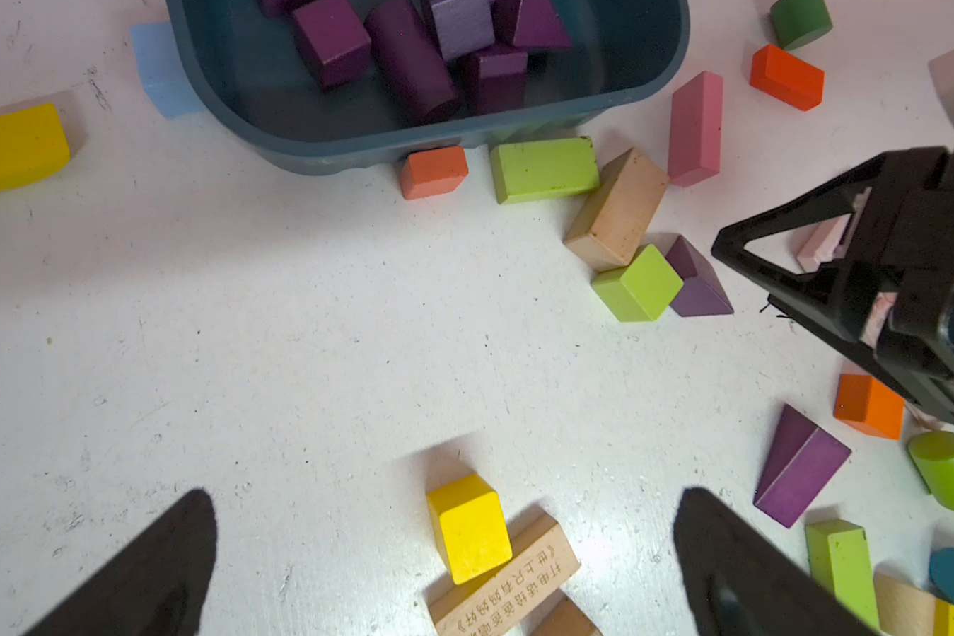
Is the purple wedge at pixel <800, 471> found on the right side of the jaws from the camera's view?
Yep

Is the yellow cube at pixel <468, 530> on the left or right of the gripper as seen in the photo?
Right

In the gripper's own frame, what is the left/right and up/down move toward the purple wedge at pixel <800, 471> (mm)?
Right by 210 mm, down by 146 mm

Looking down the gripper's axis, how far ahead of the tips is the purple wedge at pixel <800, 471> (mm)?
Roughly 131 mm

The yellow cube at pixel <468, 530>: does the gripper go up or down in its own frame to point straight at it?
Down

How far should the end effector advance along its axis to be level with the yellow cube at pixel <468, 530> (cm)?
Roughly 7.4 cm

